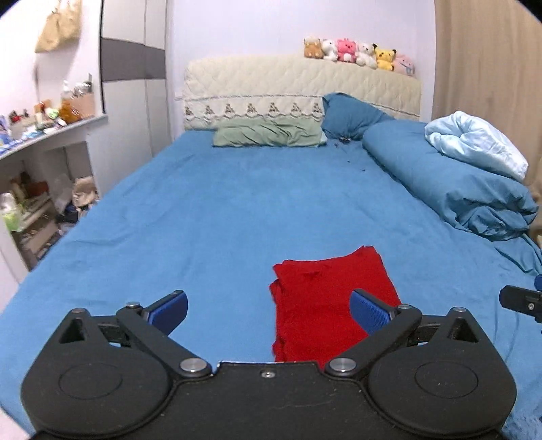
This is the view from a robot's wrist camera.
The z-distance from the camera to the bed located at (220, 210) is 723 millimetres.
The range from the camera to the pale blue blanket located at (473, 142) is 590 millimetres.
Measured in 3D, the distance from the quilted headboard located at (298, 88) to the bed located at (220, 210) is 1320 millimetres.
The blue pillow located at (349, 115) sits 1486 millimetres from the camera.
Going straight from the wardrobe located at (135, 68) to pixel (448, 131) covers 1676 millimetres.
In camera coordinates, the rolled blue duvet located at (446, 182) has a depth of 638 millimetres.
